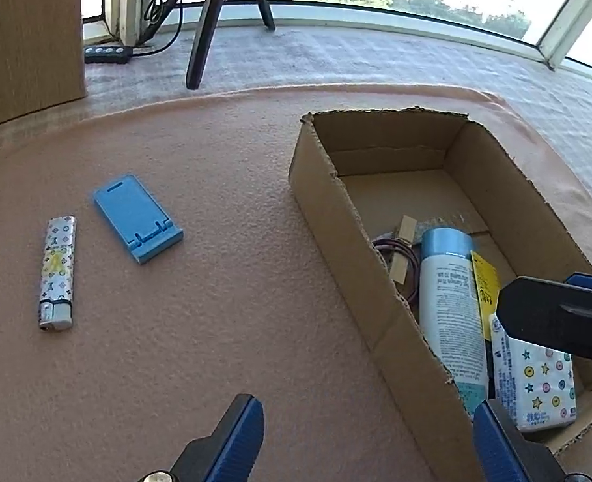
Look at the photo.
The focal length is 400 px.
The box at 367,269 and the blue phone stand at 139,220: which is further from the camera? the blue phone stand
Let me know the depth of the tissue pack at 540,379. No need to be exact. ~0.19 m
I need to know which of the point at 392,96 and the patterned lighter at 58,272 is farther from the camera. the point at 392,96
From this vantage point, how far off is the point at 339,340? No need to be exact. ~0.24 m
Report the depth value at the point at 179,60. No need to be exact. ~0.41 m
